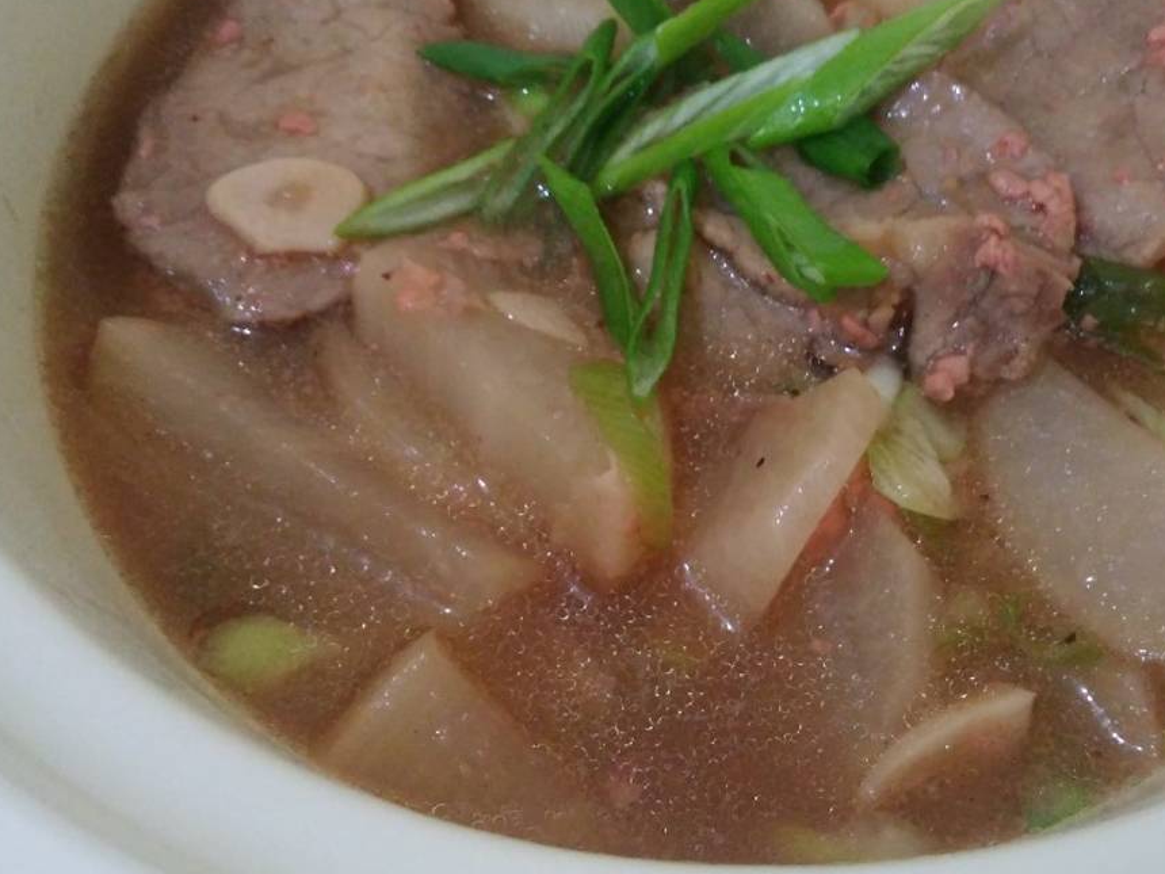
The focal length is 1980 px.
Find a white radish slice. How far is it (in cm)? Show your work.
Position in the image: (298, 465)
Endpoints: (96, 336), (508, 595)
Apparent size = √((508 - 96)² + (595 - 336)²) = 487 px
True size ≈ 5.5 cm
Depth = focal length × true size / apparent size = 1980 × 5.5 / 487 = 22.4 cm
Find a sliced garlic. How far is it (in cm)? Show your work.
Position in the image: (286, 203)
Endpoints: (205, 206), (369, 194)
Apparent size = √((369 - 205)² + (206 - 194)²) = 164 px
True size ≈ 2.0 cm
Depth = focal length × true size / apparent size = 1980 × 2.0 / 164 = 24.1 cm
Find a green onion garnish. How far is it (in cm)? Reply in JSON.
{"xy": [883, 63], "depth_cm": 23.7}
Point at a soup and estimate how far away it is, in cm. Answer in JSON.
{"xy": [733, 316], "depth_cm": 24.0}
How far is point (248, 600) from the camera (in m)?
0.223
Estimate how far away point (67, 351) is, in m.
0.235
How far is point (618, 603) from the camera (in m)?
0.225
